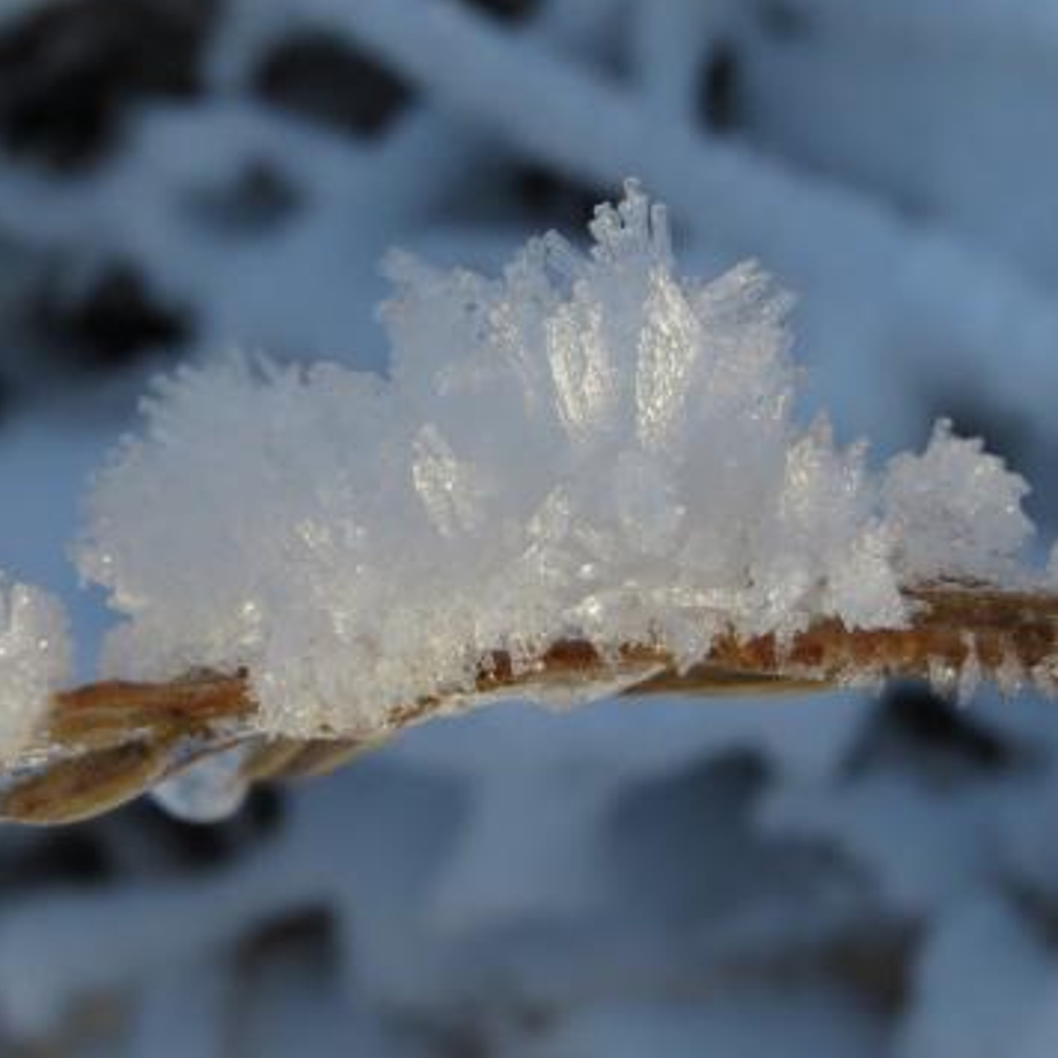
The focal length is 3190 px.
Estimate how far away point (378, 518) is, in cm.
10.7
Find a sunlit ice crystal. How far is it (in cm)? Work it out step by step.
Location: (515, 488)
Edge pixels: (78, 551), (997, 462)
Apparent size = √((997 - 78)² + (551 - 462)²) = 923 px
Real size ≈ 3.1 cm
Depth = focal length · real size / apparent size = 3190 · 3.1 / 923 = 10.7 cm
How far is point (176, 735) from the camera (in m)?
0.113
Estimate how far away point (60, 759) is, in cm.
11.5
